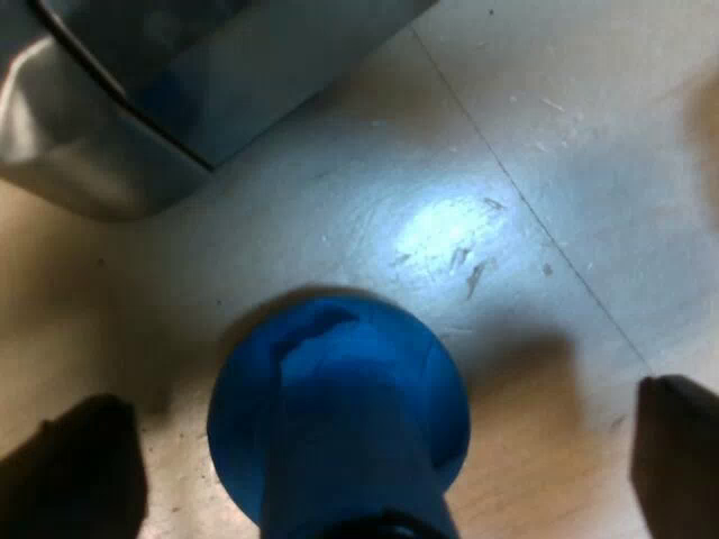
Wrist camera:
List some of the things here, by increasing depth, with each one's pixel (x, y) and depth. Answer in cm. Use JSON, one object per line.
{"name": "stainless steel trash can", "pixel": [110, 109], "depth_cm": 8.3}
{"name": "blue plunger", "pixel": [333, 412], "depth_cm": 10.1}

